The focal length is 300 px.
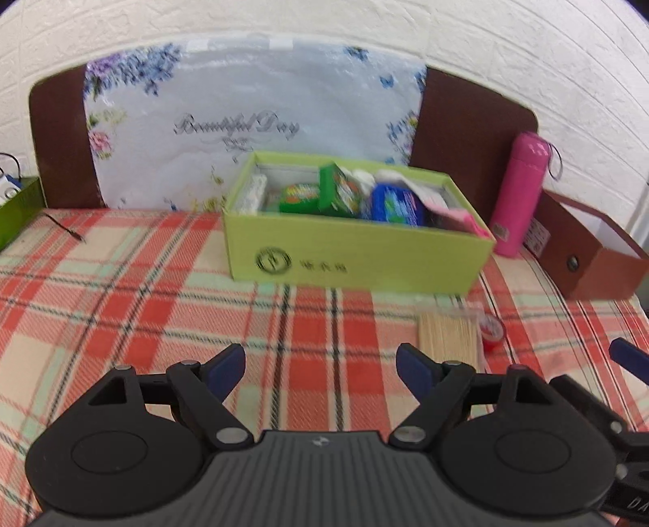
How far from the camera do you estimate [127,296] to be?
0.279 metres

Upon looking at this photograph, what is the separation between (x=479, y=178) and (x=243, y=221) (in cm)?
36.0

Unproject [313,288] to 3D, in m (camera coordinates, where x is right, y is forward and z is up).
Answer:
(-0.007, 0.324, -0.016)

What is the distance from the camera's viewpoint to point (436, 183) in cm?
39.9

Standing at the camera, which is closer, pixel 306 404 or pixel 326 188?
pixel 306 404

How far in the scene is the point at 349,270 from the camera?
30.9cm

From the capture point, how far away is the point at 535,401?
0.070m

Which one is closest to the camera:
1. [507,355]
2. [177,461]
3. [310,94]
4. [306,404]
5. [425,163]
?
[177,461]

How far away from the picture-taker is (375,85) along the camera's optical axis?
32.3 centimetres

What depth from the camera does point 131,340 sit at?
24.2 centimetres

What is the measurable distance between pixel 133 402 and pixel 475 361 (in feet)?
0.931

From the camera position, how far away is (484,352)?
0.282 m

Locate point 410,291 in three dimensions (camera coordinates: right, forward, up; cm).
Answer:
(10.2, 33.1, -2.0)

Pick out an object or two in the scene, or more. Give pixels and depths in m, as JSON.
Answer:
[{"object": "green box", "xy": [353, 260], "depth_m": 0.298}, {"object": "red-plaid bed", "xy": [122, 308], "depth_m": 0.266}, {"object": "blue packet", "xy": [398, 209], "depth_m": 0.281}]

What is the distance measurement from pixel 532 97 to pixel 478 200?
209 mm

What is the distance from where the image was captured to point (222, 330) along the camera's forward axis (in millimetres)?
268

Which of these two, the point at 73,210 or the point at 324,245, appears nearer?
the point at 324,245

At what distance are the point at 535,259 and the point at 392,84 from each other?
367 mm
